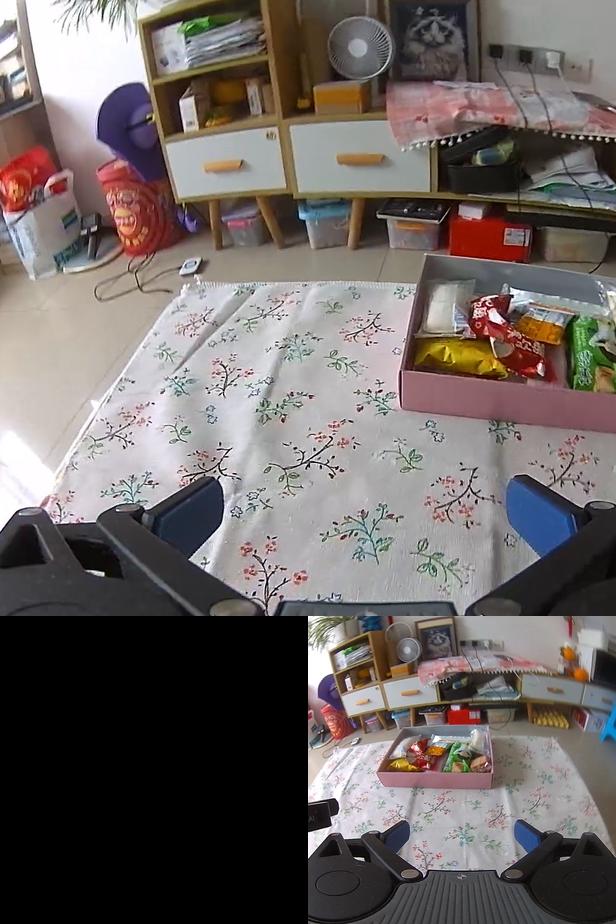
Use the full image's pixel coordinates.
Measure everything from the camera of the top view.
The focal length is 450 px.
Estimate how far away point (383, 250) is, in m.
1.250
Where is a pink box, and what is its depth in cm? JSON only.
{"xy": [537, 410], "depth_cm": 34.4}
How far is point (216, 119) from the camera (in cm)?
106.4
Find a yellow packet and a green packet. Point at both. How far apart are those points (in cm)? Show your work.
Yellow packet: at (456, 357), depth ≈ 37.0 cm
Green packet: at (588, 355), depth ≈ 35.0 cm
Gap in the image plane ≈ 11.6 cm
Depth gap = 37.0 − 35.0 = 2.0 cm
Straight-line distance = √(gap in the image plane² + depth gap²) = √(11.6² + 2.0²) = 11.8 cm
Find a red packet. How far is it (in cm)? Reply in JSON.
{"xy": [507, 333], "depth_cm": 35.7}
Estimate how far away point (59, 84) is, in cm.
115.3
